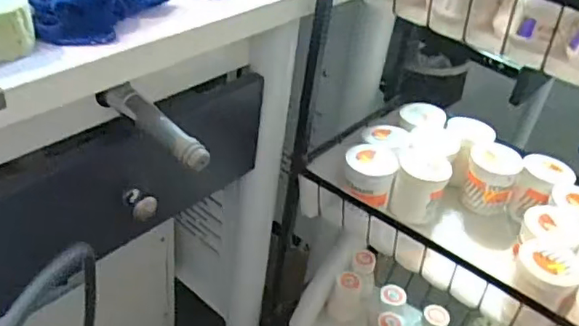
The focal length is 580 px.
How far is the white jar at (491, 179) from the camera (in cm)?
66.9
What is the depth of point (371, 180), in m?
0.610
